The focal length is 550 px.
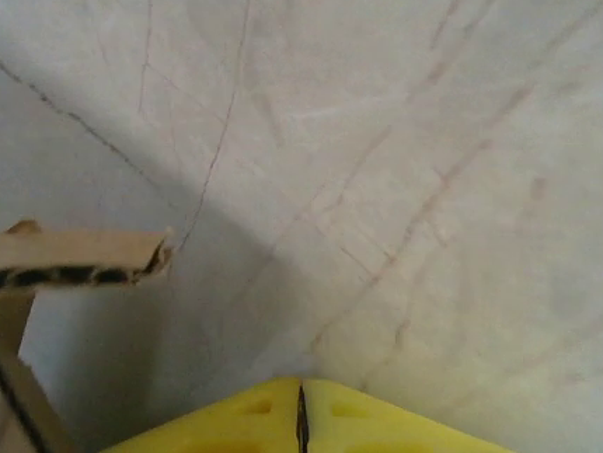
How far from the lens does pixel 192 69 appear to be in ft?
0.225

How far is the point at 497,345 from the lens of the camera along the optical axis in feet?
0.233

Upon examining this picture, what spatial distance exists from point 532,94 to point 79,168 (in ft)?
0.240

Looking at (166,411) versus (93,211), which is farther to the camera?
(166,411)

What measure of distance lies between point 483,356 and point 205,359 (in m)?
0.056

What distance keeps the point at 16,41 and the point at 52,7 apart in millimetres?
12

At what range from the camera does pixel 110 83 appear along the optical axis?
77 mm

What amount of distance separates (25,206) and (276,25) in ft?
0.246

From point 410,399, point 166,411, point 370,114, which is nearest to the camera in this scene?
point 370,114

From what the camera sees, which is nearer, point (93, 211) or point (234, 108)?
point (234, 108)

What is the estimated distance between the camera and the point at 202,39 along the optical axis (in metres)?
0.065

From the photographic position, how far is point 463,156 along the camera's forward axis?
58 mm

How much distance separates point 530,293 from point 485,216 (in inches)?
0.44

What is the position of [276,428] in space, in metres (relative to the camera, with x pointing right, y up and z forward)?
(-0.003, -0.027, 0.074)

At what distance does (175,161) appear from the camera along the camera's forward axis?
0.080m

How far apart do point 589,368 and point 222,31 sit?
0.059m

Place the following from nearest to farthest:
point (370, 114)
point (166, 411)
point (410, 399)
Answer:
point (370, 114) < point (410, 399) < point (166, 411)

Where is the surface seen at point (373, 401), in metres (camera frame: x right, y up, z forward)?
(0.011, -0.025, 0.082)

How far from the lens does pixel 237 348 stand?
0.101 meters

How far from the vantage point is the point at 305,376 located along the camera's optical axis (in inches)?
3.77

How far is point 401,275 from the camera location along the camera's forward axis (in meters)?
0.072

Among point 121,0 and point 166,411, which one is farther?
point 166,411

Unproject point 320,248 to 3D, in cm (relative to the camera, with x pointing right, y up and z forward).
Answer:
(0.3, -0.3, 7.6)
